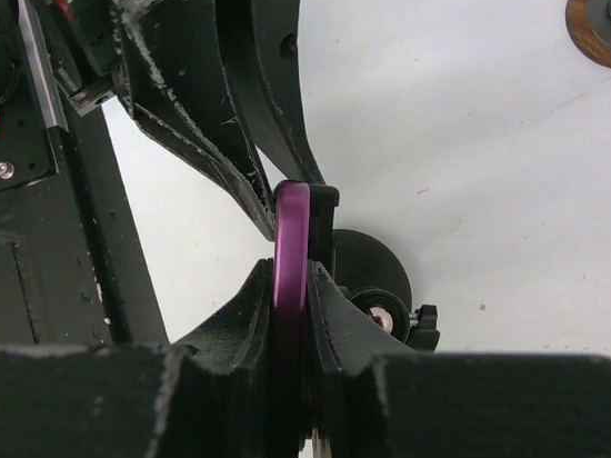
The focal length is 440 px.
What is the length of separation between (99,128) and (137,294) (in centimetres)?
14.9

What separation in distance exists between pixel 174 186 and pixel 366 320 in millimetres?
303

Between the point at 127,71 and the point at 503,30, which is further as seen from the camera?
the point at 503,30

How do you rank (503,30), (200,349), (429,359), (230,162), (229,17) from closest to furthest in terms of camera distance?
(429,359)
(200,349)
(229,17)
(230,162)
(503,30)

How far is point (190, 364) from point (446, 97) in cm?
37.8

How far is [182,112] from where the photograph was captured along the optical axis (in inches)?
4.89

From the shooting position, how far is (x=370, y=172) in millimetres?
364

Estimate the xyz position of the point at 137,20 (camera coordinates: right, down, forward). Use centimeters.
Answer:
(-3.6, -4.5, 9.1)

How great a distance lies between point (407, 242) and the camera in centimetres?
35.7

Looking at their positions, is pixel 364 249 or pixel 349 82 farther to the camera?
pixel 349 82

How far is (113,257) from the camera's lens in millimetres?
359

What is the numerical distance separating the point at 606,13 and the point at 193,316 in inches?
17.03

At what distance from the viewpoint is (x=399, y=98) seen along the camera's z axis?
372 mm

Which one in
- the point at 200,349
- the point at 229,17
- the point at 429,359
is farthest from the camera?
the point at 229,17

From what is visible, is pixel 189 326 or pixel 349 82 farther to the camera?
pixel 349 82

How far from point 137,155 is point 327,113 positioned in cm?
16.7

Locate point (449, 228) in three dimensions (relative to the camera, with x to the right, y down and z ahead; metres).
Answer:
(0.118, -0.001, 0.358)

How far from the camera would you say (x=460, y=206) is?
1.183 feet

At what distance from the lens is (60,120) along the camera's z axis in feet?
1.21

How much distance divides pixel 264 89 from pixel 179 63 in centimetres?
3.4

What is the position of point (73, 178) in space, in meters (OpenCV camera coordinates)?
(-0.197, -0.043, 0.361)

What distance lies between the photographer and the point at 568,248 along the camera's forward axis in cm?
35.6

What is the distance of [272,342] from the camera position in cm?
10.1
